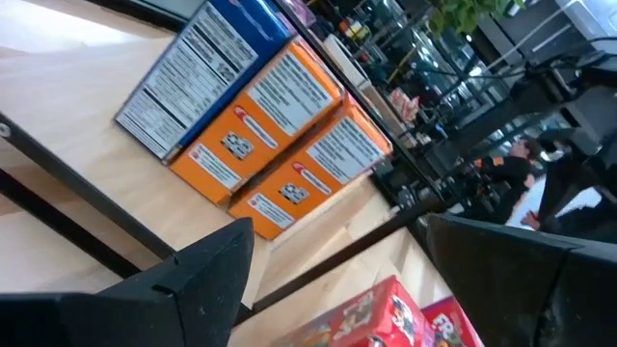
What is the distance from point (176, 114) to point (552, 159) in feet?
1.413

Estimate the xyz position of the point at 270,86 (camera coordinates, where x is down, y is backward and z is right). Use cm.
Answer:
(-4.8, -17.0, -2.2)

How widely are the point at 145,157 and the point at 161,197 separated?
29mm

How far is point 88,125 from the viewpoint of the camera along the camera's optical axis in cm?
18.1

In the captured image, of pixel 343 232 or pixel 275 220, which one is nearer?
pixel 275 220

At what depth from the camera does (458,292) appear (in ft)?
0.288

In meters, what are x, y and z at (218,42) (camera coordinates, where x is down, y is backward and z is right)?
(-0.068, -0.161, -0.048)

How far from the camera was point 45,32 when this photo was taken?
27.0cm

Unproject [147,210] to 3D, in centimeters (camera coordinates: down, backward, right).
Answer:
(2.1, -18.2, -9.6)

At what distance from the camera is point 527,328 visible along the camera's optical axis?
0.062m

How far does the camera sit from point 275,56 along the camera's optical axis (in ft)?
0.536

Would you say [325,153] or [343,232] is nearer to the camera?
[325,153]

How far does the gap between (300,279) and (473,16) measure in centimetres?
46.3

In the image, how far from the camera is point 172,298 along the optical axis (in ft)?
0.197

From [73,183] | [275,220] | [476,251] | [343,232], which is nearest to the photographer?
[476,251]

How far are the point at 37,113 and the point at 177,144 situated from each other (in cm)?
7.0

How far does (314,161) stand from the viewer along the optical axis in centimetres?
19.5

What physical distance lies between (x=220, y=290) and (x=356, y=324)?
0.125 metres

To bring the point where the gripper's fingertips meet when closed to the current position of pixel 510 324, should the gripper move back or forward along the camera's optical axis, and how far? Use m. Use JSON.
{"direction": "back", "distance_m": 0.043}

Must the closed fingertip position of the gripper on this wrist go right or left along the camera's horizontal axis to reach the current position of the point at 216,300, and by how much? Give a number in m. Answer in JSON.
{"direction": "left", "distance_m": 0.034}

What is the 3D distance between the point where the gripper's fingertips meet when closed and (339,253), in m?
0.060

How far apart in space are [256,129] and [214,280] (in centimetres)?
12.2

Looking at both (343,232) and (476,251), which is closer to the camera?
(476,251)

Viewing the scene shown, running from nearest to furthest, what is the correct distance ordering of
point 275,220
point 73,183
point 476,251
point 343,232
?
point 476,251, point 73,183, point 275,220, point 343,232

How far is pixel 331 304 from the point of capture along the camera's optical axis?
361mm

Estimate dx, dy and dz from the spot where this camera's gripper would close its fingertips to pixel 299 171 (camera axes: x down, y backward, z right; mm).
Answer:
(-22, -91, -18)

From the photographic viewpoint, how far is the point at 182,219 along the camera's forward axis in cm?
19.9
